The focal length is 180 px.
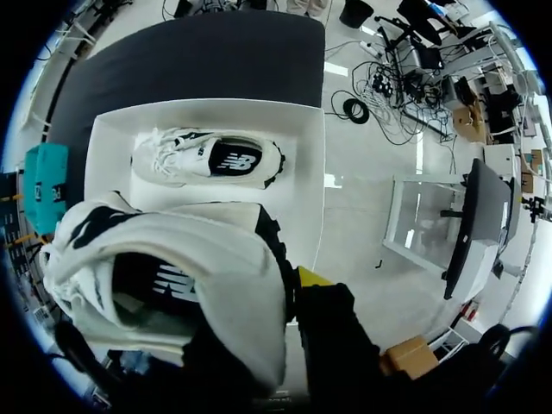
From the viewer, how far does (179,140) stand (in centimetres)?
23.2

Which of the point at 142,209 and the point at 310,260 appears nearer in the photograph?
the point at 310,260

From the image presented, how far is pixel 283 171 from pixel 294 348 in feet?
5.832

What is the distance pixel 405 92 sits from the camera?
1006 mm

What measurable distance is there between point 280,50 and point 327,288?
452 millimetres

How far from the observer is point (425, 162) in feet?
3.913

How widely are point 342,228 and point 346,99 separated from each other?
0.916 meters

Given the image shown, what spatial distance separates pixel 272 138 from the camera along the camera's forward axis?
32.5 cm

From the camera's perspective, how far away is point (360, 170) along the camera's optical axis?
1.145m

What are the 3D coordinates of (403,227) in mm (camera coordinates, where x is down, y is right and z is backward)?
(193, 973, -1191)

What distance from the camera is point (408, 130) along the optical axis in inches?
44.81

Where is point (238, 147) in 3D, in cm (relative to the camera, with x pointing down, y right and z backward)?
(-9.1, -6.9, -28.8)

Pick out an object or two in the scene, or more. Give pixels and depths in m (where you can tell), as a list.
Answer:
- shoebox (312, 180): 0.225 m
- sneaker (172, 285)

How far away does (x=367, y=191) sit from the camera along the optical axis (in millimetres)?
1168

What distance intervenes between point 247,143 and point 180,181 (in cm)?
12.4

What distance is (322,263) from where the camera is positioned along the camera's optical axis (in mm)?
1203

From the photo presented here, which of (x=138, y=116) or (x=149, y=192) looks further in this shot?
(x=149, y=192)

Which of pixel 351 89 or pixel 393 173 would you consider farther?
pixel 393 173
